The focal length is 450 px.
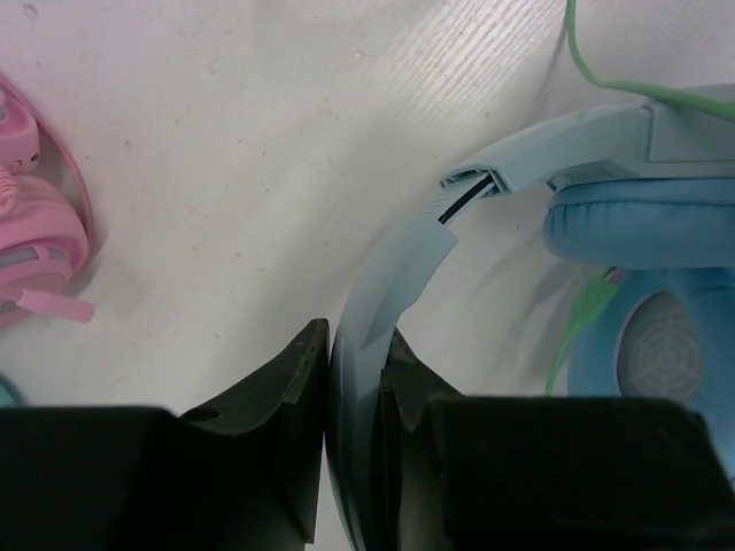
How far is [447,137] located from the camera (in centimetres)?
24.7

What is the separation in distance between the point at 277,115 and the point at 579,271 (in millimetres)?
196

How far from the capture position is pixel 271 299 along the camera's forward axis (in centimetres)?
28.7

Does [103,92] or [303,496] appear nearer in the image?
[303,496]

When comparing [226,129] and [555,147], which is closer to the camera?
[555,147]

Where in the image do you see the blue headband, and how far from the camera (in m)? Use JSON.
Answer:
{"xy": [396, 270], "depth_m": 0.107}

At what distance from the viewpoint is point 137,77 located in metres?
0.251

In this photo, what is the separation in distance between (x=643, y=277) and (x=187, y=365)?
0.277m

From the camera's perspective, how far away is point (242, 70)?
9.64 inches

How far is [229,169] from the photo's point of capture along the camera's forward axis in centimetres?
26.3

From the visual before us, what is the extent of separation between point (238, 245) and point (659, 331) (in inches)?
8.91

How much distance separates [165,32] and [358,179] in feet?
0.430

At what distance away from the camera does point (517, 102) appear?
23.8 cm

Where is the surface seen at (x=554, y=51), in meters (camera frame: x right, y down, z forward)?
(0.094, -0.119, 0.229)

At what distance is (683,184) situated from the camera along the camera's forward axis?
108mm

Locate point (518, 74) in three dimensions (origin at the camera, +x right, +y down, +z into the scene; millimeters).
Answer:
(77, -109, 233)

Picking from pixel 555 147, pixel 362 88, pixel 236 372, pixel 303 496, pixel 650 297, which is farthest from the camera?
pixel 236 372

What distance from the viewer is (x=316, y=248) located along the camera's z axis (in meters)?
0.273
